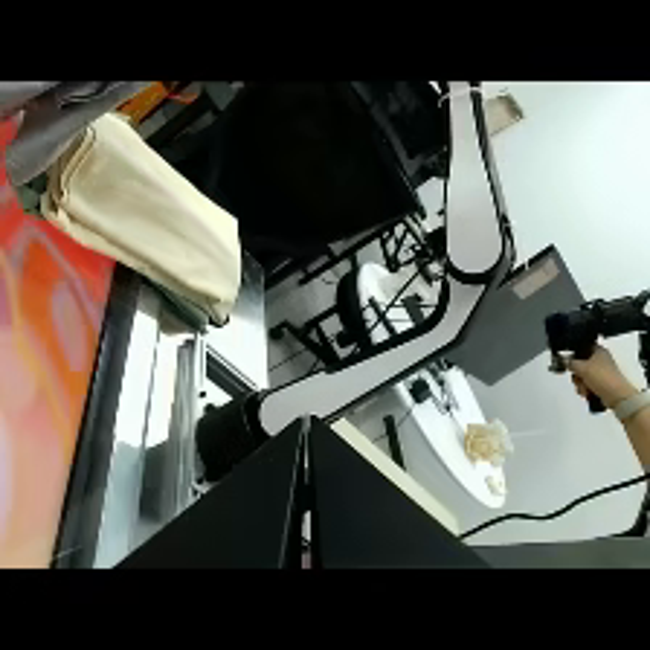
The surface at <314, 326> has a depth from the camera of 318.5 cm.
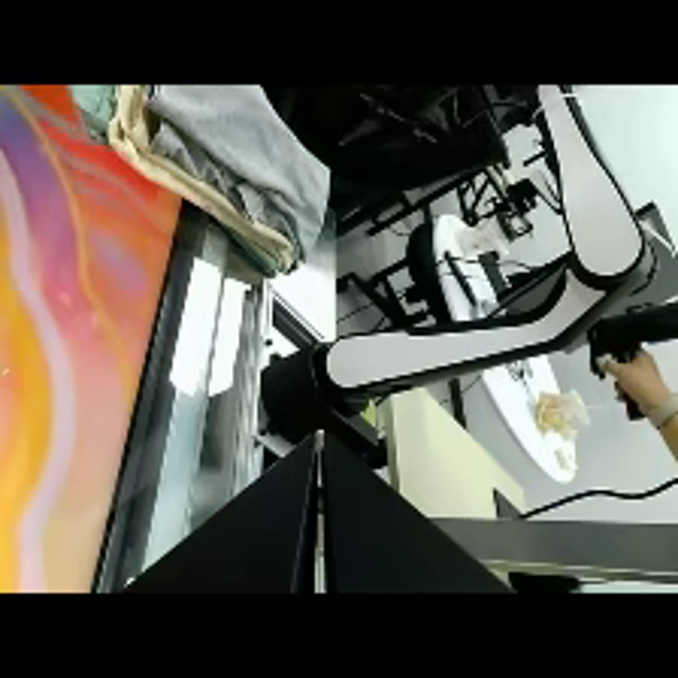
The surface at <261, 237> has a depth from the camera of 91.5 cm.
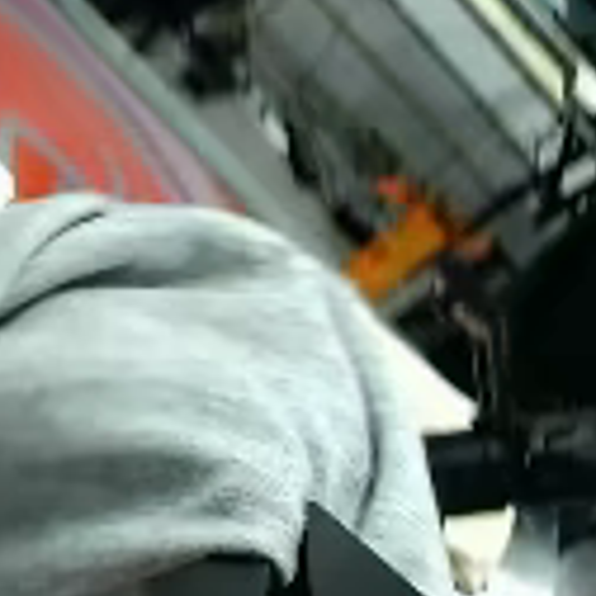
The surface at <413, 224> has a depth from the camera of 251.0 cm.
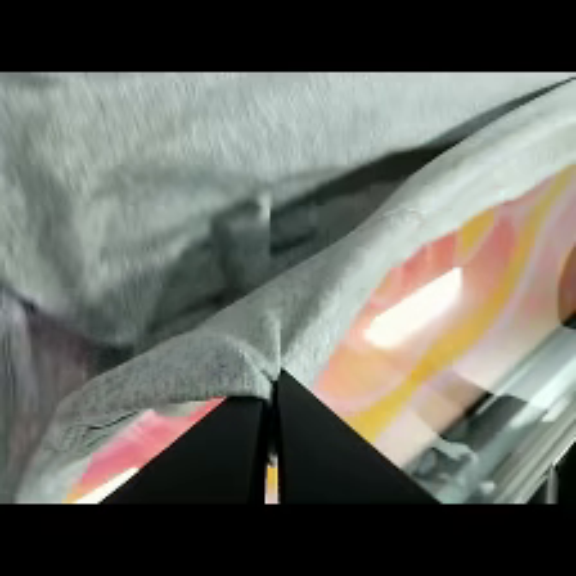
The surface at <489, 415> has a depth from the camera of 62.9 cm.
